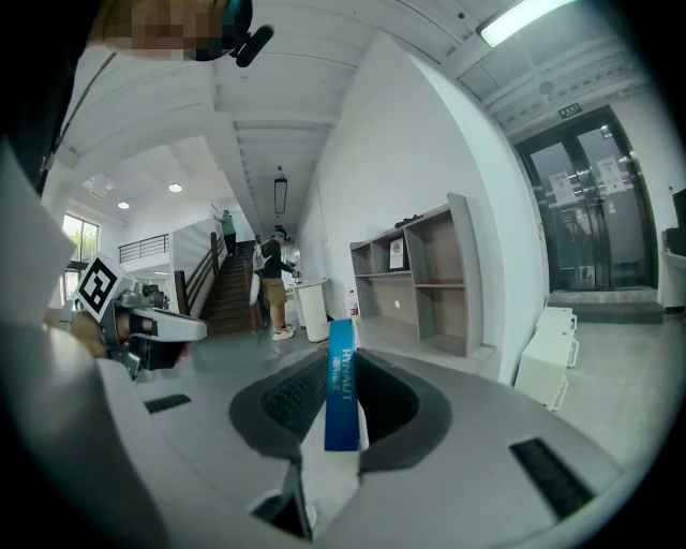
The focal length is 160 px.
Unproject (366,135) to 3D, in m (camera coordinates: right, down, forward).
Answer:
(0.176, -1.023, 0.982)

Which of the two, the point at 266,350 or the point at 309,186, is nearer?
the point at 266,350

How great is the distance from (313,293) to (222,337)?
1.949 m

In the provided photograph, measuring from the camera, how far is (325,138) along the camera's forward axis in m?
1.681

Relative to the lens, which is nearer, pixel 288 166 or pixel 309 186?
pixel 288 166

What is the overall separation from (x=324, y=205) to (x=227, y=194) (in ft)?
17.626

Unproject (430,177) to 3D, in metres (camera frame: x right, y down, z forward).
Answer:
(0.414, -0.447, 0.638)

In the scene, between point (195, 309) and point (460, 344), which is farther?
point (195, 309)

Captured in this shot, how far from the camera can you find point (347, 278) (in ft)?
5.649

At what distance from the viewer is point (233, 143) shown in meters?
1.345

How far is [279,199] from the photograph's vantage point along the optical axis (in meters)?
2.508

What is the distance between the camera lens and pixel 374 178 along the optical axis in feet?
3.346

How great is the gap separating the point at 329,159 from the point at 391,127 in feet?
3.654

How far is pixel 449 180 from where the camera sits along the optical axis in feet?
1.821

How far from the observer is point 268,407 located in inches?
2.04

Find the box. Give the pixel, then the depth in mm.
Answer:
(341, 387), 92 mm

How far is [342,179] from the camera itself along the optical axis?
1.466m

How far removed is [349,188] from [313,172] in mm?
1369
